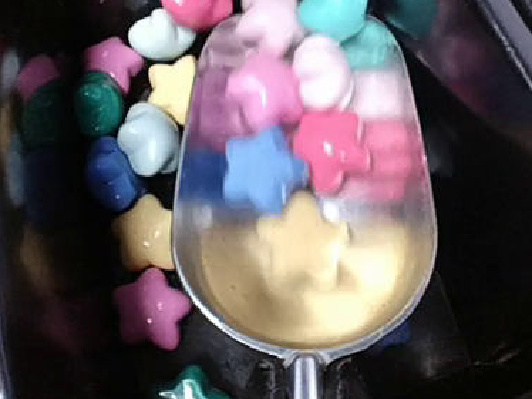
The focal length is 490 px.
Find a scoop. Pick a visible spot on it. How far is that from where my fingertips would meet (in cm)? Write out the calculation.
Where the fingertips would meet: at (304, 379), depth ≈ 9.4 cm
Scoop: at (302, 272), depth ≈ 10.0 cm
Ahead = object depth - fingertip depth = 10.0 - 9.4 = 0.6 cm
Right of the fingertips ≈ 0.0 cm
Down from the fingertips ≈ -2.2 cm
Straight-line distance = √(ahead² + right² + down²) = √(0.6² + 0.0² + (-2.2)²) = 2.3 cm
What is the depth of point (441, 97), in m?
0.123
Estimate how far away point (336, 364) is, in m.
0.086
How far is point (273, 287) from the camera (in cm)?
9.8
